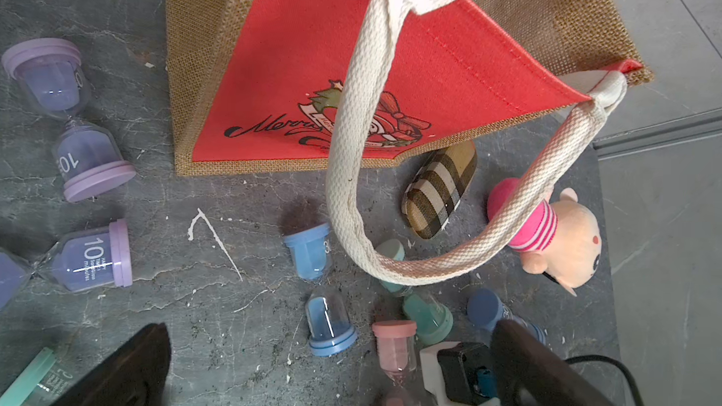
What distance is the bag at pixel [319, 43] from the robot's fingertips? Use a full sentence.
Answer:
The gap from the gripper tips to the bag at pixel [319, 43] is around 13.7 cm.
